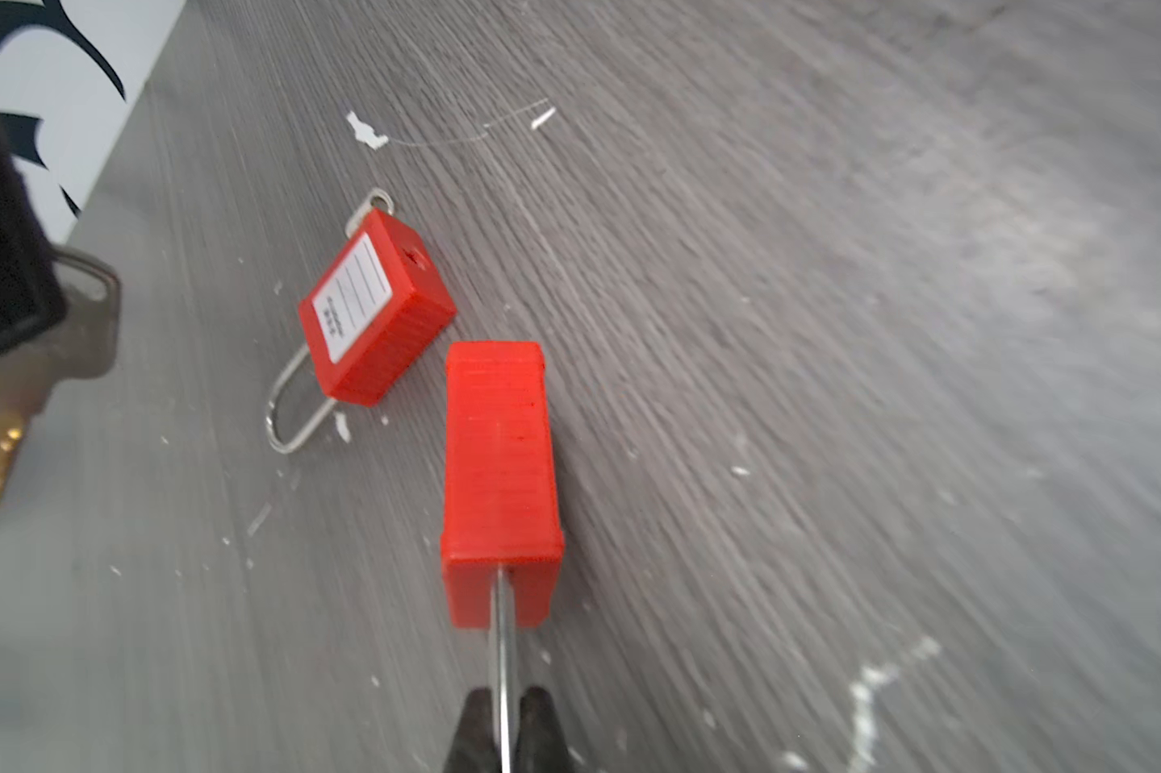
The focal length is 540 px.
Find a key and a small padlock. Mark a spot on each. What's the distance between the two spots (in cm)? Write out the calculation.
Key: pixel (73, 348), depth ≈ 9.7 cm
Small padlock: pixel (380, 308), depth ≈ 16.0 cm
Offset across the image ≈ 4.5 cm
Depth offset = 16.0 - 9.7 = 6.3 cm
Straight-line distance = sqrt(offset across the image^2 + depth offset^2) = sqrt(4.5^2 + 6.3^2) = 7.7 cm
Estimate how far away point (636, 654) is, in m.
0.117
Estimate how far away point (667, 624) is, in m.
0.115
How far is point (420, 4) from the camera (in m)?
0.209
